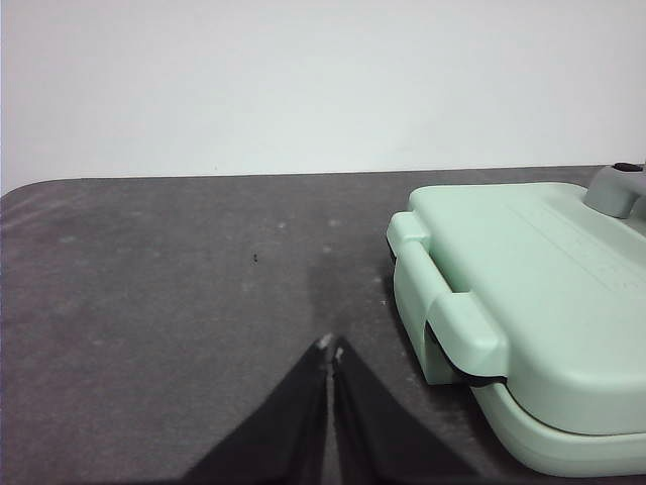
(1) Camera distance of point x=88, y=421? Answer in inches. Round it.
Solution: Looking through the camera, point x=88, y=421 is about 11 inches away.
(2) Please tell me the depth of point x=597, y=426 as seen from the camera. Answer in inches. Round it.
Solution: The distance between the lens and point x=597, y=426 is 8 inches.
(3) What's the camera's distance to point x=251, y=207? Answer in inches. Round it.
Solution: In this image, the depth of point x=251, y=207 is roughly 23 inches.
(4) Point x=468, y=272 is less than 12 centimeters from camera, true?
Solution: Nope
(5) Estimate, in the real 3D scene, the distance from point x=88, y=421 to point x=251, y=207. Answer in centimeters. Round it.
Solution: Point x=88, y=421 and point x=251, y=207 are 35 centimeters apart.
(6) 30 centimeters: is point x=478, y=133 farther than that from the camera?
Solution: Yep
